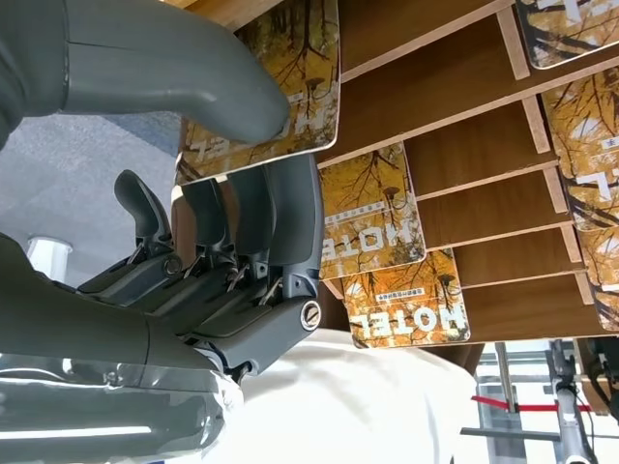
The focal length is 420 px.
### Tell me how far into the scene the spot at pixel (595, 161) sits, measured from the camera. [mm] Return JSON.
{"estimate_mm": 111}

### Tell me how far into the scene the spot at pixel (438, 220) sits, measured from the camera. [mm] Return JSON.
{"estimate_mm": 151}

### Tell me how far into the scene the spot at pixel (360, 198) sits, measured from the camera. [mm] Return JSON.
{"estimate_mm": 146}

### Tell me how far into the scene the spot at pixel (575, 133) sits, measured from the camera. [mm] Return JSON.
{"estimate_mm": 114}

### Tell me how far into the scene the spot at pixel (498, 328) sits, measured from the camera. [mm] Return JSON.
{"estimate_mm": 172}

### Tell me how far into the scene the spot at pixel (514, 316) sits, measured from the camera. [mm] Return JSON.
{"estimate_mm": 171}

